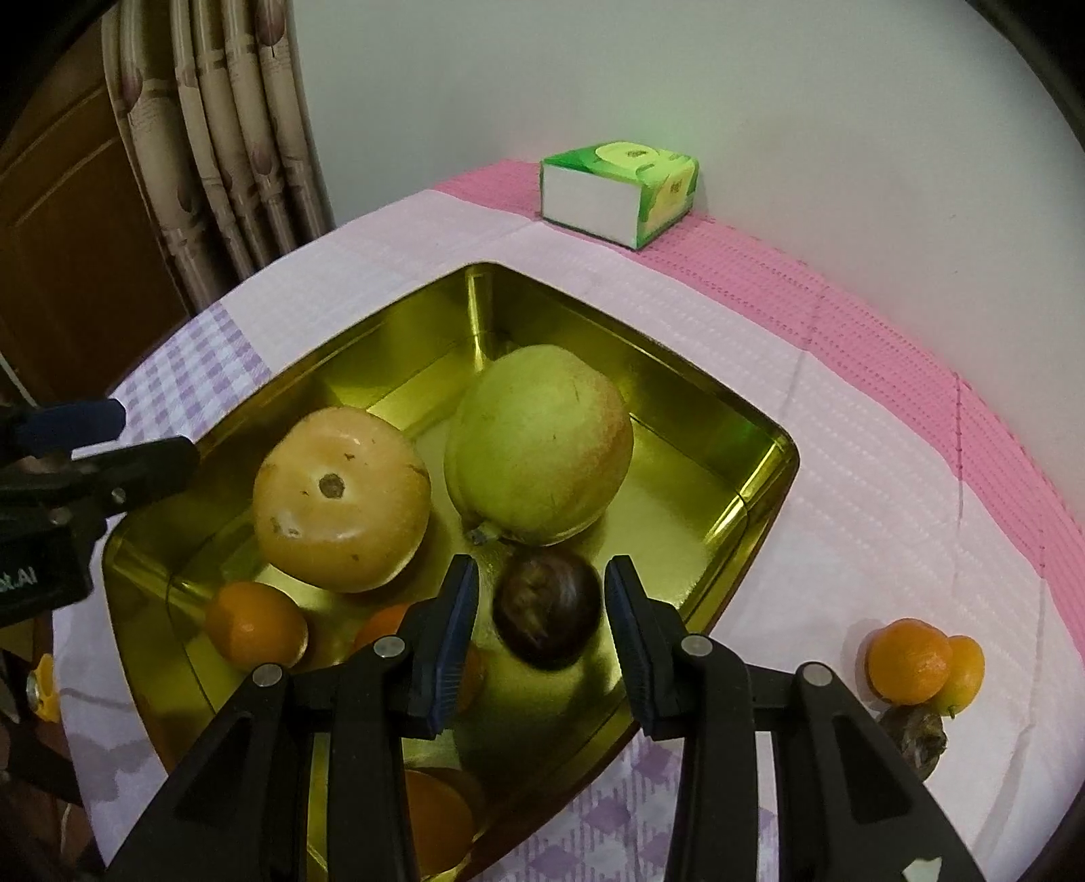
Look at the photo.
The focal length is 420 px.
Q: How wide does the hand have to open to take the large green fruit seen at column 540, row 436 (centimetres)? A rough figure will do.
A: The width of the large green fruit seen at column 540, row 436 is 6 centimetres.
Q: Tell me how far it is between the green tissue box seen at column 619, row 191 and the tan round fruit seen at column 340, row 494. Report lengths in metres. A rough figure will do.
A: Between the green tissue box seen at column 619, row 191 and the tan round fruit seen at column 340, row 494, the distance is 0.28 metres.
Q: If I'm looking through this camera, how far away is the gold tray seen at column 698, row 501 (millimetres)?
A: The camera sees the gold tray seen at column 698, row 501 at a depth of 171 millimetres.
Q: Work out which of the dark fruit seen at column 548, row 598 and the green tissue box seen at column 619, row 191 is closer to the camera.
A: From the camera's viewpoint, the closer of the dark fruit seen at column 548, row 598 and the green tissue box seen at column 619, row 191 is the dark fruit.
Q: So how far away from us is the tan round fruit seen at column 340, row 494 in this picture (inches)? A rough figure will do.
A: Seen from the camera, the tan round fruit seen at column 340, row 494 lies at a depth of 5 inches.
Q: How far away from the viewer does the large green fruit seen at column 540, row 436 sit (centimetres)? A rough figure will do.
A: The z-distance from the camera to the large green fruit seen at column 540, row 436 is 12 centimetres.
